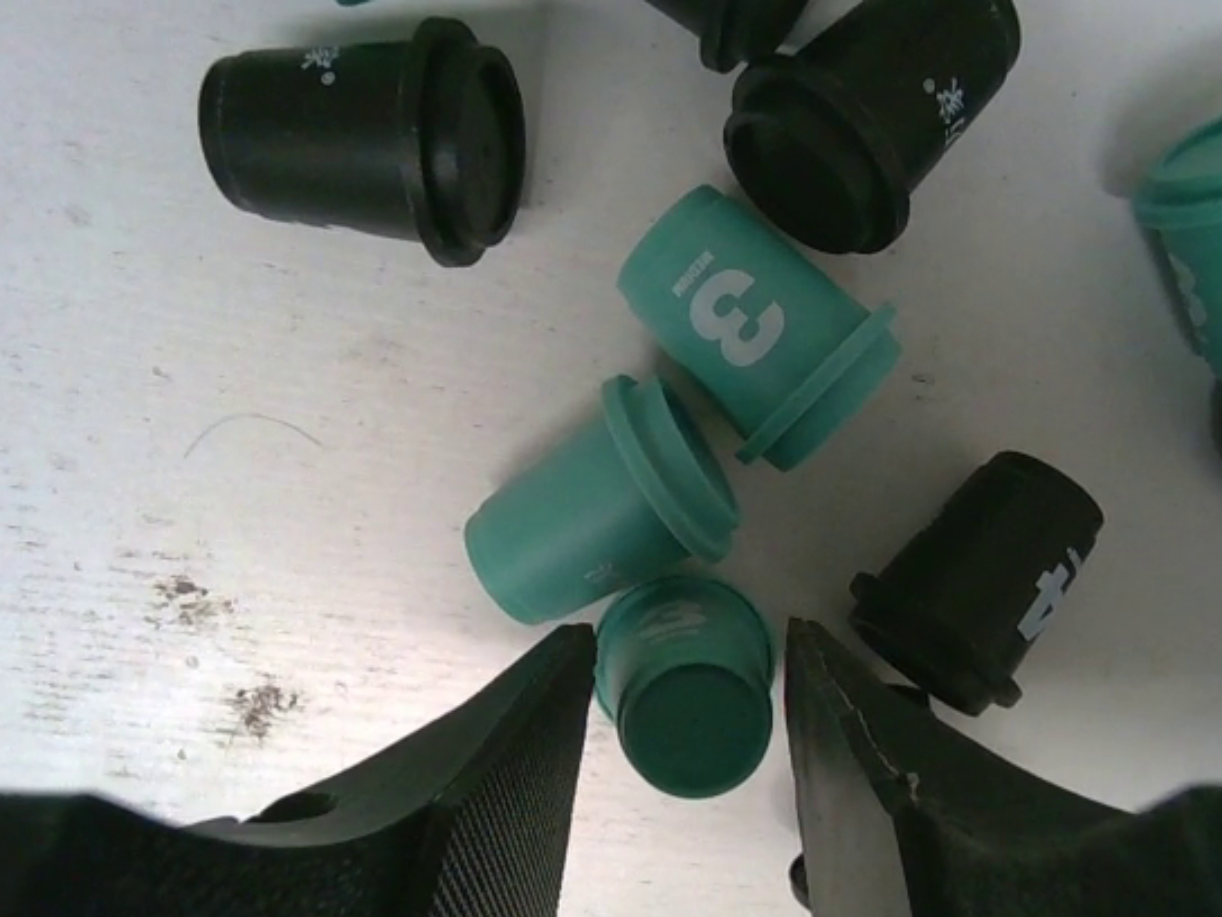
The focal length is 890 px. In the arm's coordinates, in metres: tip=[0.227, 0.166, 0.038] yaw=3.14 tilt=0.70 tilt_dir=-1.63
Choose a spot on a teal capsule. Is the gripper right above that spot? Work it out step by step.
Teal capsule: at (688, 686)
Where the gripper would land: (655, 651)
Offset right in the image ≈ 0.005 m
Offset up in the image ≈ -0.003 m
Image right, in the arm's axes = (cos(yaw), sin(yaw)) = (cos(3.14), sin(3.14)) = (-1.000, 0.002)
Image up, in the arm's axes = (-sin(yaw), cos(yaw)) = (-0.002, -1.000)
Move = offset right × image right + offset up × image up = 0.005 × (-1.000, 0.002) + (-0.003) × (-0.002, -1.000) = (-0.005, 0.003) m
New position = tip + move = (0.227, 0.166) + (-0.005, 0.003) = (0.222, 0.169) m
Length of the move = √((-0.005)² + 0.003²) = 0.006 m
Lined up (within 0.02 m)? 0.006 < 0.02, so yes
